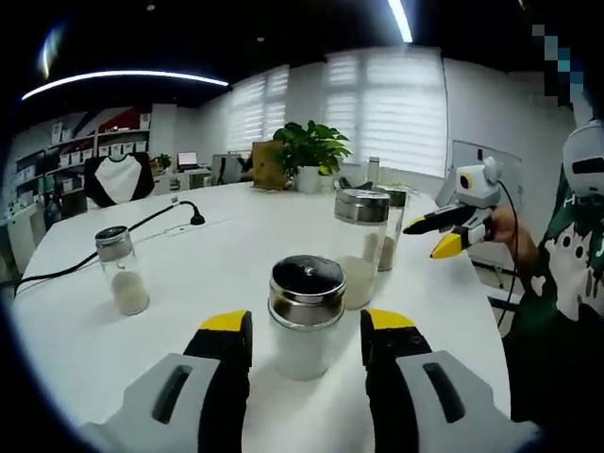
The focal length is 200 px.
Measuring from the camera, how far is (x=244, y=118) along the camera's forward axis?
10.760ft

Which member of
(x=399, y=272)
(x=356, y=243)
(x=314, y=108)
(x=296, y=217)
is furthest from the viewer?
(x=314, y=108)

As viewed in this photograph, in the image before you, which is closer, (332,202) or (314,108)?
(332,202)

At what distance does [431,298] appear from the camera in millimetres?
211

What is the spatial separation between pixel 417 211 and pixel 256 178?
78.2 centimetres

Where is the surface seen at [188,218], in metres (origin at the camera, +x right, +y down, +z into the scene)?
(-0.318, -0.015, 0.458)

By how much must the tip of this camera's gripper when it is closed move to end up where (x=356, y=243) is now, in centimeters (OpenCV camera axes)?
(4.7, -3.2, 5.5)

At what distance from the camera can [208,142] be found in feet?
13.091

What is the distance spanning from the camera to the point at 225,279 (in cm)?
23.5

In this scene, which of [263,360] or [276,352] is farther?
[263,360]

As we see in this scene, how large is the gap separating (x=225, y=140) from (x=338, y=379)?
440.3 cm

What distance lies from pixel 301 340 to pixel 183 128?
543.8 cm

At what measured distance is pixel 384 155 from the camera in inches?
86.77

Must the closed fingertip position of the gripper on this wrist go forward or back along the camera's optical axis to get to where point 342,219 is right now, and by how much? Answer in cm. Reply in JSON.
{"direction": "forward", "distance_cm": 5.7}

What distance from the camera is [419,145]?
193.2 cm

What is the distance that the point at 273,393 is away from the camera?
4.01 inches

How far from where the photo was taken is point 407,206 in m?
0.807

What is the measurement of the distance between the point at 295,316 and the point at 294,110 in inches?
122.33

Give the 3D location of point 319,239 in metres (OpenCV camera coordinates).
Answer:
(0.022, 0.030, 0.396)

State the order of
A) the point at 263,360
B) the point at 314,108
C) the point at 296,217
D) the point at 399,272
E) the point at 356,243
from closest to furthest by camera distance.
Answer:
the point at 263,360 < the point at 356,243 < the point at 399,272 < the point at 296,217 < the point at 314,108

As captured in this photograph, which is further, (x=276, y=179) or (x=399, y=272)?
(x=276, y=179)

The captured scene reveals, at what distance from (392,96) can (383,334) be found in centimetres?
265.3

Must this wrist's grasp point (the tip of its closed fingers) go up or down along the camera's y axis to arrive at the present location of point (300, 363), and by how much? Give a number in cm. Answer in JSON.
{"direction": "down", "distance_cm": 4.0}

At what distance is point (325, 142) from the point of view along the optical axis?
864 millimetres

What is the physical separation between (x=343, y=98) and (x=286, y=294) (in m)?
2.800

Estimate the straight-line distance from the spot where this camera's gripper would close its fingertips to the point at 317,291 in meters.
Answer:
0.036

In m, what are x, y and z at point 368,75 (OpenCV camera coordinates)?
(0.784, -1.935, 1.983)
